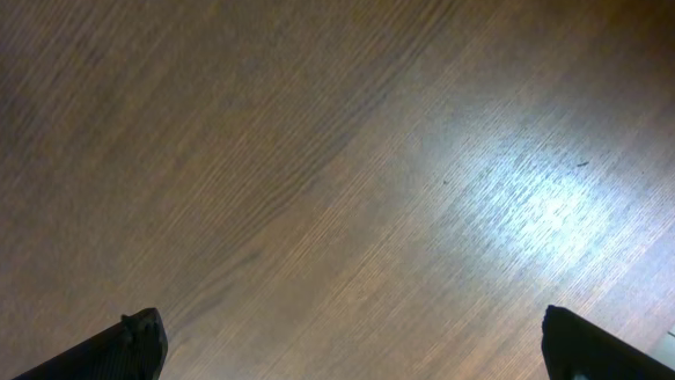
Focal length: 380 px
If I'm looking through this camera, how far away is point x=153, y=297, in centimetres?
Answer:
about 30.1 centimetres
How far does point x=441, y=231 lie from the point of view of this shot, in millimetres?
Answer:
about 314 millimetres
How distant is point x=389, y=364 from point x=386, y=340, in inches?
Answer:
about 1.0 inches
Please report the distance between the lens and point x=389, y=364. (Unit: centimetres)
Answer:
about 33.9 centimetres
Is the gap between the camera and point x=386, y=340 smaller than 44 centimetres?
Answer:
yes
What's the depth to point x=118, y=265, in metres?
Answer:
about 0.293 metres
